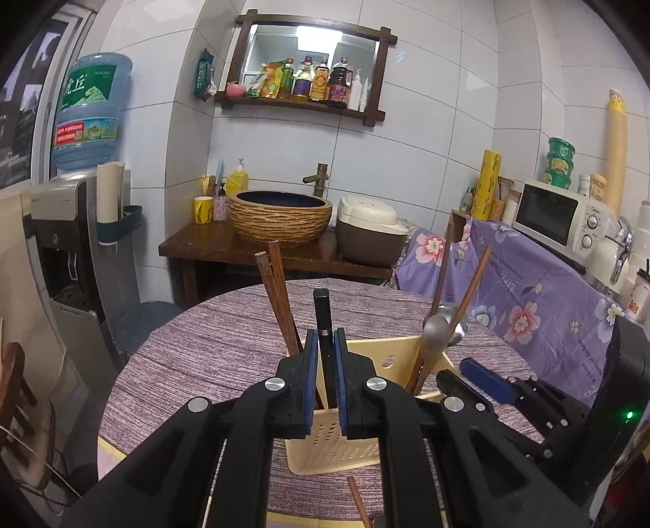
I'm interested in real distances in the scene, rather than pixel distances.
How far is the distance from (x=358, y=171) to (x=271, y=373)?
39.99 inches

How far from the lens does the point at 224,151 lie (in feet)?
3.254

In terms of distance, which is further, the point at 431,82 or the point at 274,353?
the point at 431,82

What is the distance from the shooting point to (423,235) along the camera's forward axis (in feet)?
2.777

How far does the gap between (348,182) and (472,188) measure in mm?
691

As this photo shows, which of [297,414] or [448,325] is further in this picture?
[448,325]

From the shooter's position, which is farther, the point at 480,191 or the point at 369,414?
the point at 480,191

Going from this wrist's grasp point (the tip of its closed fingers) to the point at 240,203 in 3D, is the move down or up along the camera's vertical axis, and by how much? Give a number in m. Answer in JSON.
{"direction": "up", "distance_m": 0.253}

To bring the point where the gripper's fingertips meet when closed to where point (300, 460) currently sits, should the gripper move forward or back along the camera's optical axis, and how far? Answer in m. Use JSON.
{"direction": "forward", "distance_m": 0.060}

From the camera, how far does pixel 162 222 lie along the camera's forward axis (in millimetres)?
717

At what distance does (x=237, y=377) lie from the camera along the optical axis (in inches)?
12.61

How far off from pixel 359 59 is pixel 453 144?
655 mm

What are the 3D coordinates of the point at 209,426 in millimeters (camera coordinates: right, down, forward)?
(-35, 47, 59)

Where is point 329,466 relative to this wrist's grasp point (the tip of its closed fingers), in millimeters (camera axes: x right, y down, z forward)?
(5, 175, 80)

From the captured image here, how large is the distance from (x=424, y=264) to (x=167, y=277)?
93.2cm

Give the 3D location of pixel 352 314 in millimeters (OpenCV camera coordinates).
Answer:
(55, 89, 518)

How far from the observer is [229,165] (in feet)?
3.360

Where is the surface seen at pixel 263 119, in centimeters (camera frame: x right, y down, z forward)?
(-28.0, -69.4, 95.4)

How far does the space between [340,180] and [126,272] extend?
1.007m

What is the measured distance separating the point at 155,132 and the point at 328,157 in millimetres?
750

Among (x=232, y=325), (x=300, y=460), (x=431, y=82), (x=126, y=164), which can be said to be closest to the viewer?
(x=300, y=460)

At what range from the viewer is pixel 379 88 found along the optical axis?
2.960 feet

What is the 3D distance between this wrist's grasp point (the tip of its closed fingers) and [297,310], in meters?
0.378

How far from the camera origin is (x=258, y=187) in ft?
3.570

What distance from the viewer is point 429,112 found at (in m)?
0.989

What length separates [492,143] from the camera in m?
1.055

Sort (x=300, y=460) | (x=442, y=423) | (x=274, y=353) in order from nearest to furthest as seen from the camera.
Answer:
(x=442, y=423) < (x=300, y=460) < (x=274, y=353)
